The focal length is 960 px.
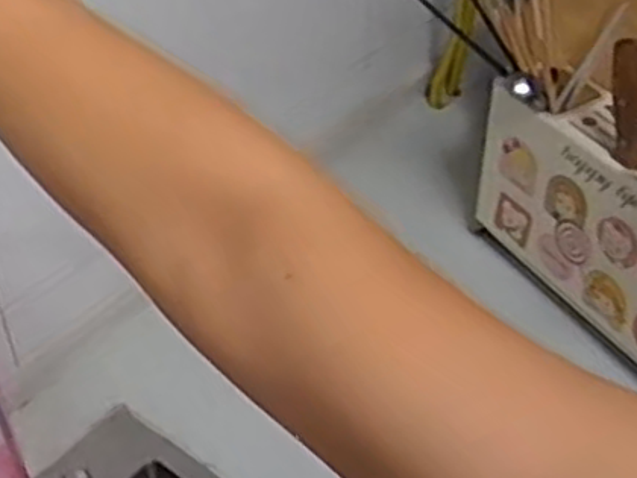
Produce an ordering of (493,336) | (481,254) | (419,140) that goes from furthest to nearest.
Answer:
(419,140), (481,254), (493,336)

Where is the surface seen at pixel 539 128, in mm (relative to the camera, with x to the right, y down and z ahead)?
(224, -112, 973)

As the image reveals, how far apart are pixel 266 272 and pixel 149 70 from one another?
9.6cm

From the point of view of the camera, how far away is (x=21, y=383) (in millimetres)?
1033

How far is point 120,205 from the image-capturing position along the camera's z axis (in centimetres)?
35.6

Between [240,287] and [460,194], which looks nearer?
[240,287]

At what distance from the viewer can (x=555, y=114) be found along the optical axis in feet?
3.14

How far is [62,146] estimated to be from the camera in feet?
1.20

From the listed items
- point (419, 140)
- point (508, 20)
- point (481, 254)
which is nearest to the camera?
point (508, 20)

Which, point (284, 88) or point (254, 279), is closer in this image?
point (254, 279)

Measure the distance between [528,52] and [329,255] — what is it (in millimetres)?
705

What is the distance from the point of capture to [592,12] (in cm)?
105.3

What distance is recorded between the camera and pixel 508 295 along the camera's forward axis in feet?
3.70

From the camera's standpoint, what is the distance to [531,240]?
3.473ft

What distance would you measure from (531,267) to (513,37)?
279mm

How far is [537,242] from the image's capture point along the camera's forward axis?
105.2 cm

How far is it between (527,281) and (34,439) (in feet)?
1.89

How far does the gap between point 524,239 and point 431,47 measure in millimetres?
405

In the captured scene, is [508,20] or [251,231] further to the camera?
[508,20]

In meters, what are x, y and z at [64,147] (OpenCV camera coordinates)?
(-0.096, -0.034, 0.365)

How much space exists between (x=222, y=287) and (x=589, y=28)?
32.66 inches

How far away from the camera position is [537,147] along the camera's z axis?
990 mm

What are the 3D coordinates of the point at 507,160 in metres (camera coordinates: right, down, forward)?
(0.205, -0.086, 1.042)
